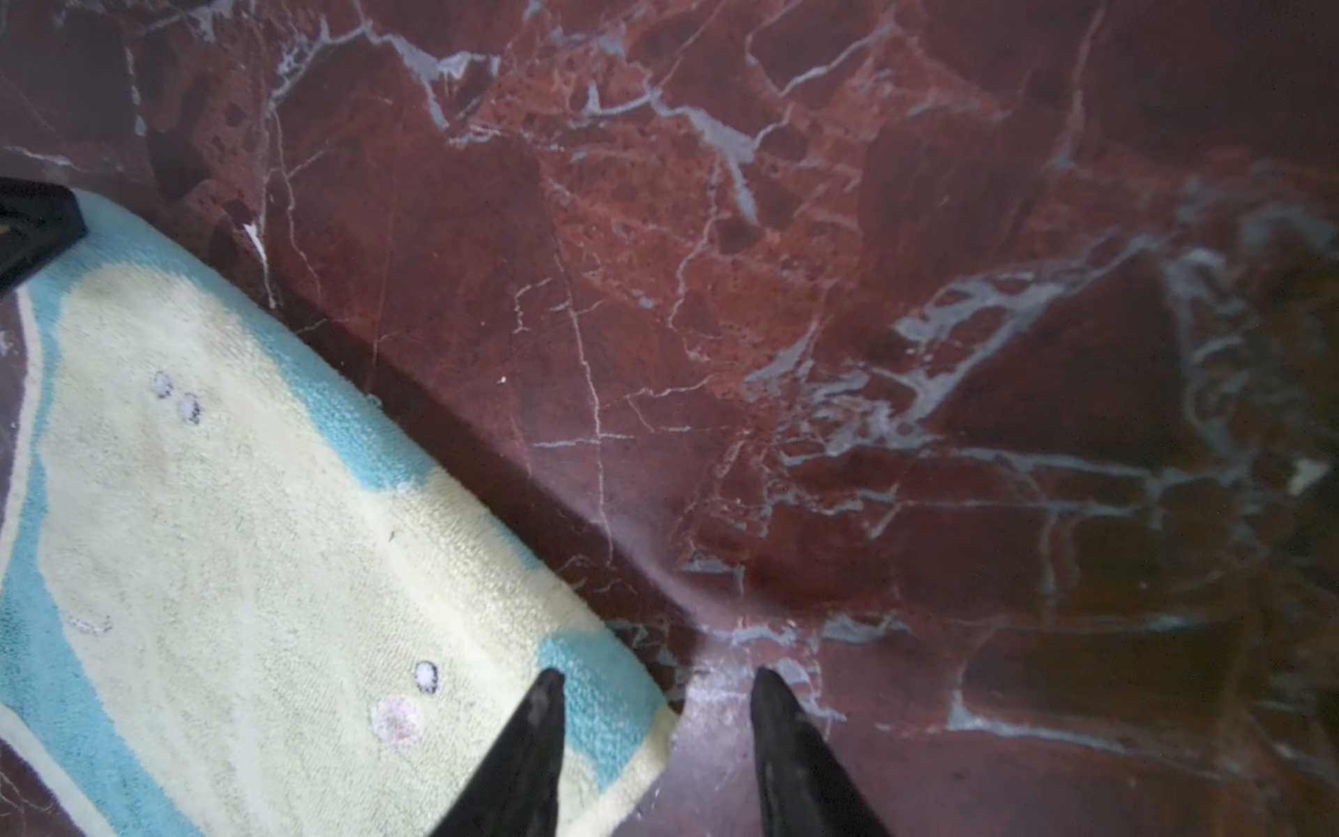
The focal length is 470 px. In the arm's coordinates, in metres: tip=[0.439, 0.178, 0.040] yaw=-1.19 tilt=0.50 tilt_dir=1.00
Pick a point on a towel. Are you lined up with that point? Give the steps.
Towel: at (281, 623)
Where the gripper would land: (680, 622)
Gap right in the picture ≈ -0.134 m
Gap up in the picture ≈ -0.016 m
Picture right, in the arm's axes = (cos(yaw), sin(yaw)) = (cos(-1.19), sin(-1.19)) = (0.372, -0.928)
Picture up, in the arm's axes = (-sin(yaw), cos(yaw)) = (0.928, 0.372)
Move = gap right * picture right + gap up * picture up = -0.134 * (0.372, -0.928) + (-0.016) * (0.928, 0.372) = (-0.065, 0.118) m
Target = tip + move = (0.439, 0.178) + (-0.065, 0.118) = (0.374, 0.296) m
Distance to move = sqrt((-0.065)^2 + 0.118^2) = 0.135 m
Lined up (within 0.02 m)? 0.135 >= 0.02, so no
